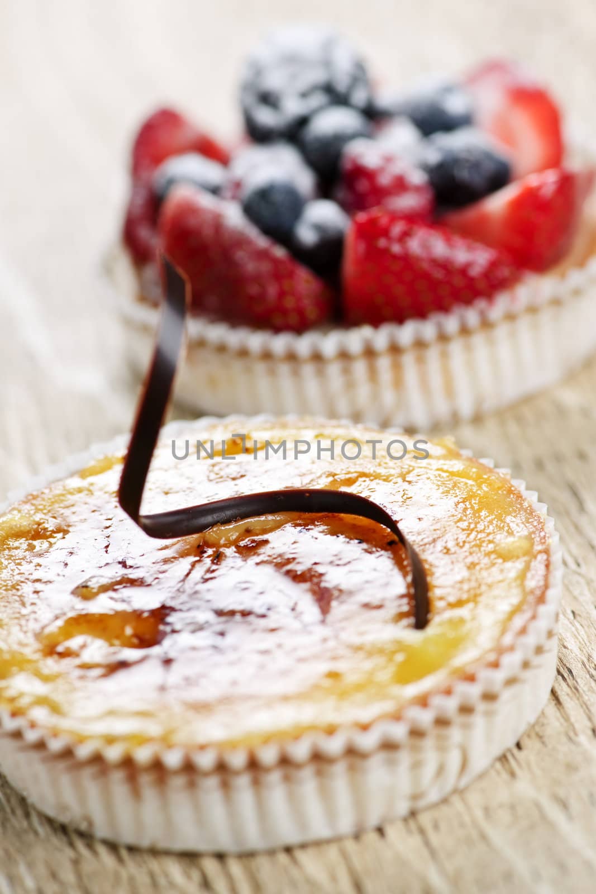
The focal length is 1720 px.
- Tell which is farther away: the sliced strawberry at 238,265 or the dark chocolate ribbon at 230,504.
= sliced strawberry
- Determine the distance from the sliced strawberry at 238,265 to the dark chocolate ribbon at 230,504. Report lengths in cm. Leave out the unit.
= 7.0
